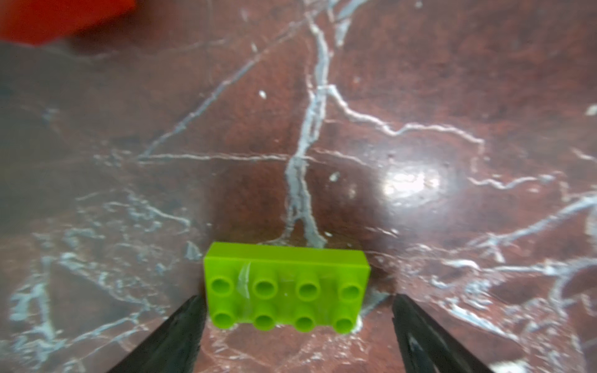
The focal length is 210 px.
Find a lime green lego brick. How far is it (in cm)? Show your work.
Location: (268, 285)
Edge pixels: (205, 284), (363, 293)
Size in pixels = √((363 - 205)² + (293 - 284)²) = 158 px
Actual size ≈ 5.9 cm
Distance from the camera = focal length · actual size / size in pixels = 210 · 5.9 / 158 = 7.8 cm
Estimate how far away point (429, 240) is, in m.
0.089
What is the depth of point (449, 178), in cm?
7.9
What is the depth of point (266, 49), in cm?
6.3
